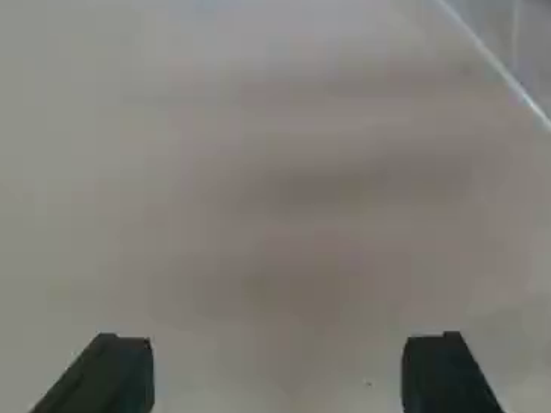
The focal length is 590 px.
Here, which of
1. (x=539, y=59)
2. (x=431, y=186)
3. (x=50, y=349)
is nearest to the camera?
(x=539, y=59)

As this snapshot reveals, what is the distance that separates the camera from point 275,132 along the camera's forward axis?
0.54m

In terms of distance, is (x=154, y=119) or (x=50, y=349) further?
(x=50, y=349)

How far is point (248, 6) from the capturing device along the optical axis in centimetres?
50.0

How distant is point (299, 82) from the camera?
0.52m

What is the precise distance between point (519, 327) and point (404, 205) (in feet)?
0.60

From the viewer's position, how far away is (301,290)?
23.48 inches

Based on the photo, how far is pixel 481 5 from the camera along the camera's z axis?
0.48 meters

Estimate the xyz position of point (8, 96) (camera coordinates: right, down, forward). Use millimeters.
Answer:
(-242, -101, 546)

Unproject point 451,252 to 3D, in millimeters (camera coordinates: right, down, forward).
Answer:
(173, 45, 569)

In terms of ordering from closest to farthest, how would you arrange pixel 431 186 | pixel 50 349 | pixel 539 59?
pixel 539 59, pixel 431 186, pixel 50 349

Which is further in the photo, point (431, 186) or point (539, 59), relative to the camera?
point (431, 186)

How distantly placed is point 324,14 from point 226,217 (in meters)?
0.21

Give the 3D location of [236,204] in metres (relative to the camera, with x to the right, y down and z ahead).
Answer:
(-0.036, -0.003, 0.567)

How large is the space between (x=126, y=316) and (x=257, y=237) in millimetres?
162

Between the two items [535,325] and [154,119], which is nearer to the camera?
[154,119]

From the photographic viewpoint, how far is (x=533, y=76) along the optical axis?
0.50 metres

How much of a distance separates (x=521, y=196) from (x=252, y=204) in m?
0.26

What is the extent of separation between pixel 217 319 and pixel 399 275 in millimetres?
190

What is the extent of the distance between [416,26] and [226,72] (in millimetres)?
172

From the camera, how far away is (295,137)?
1.768 feet

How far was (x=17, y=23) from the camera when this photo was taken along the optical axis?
0.52 m

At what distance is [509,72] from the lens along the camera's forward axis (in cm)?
50.1
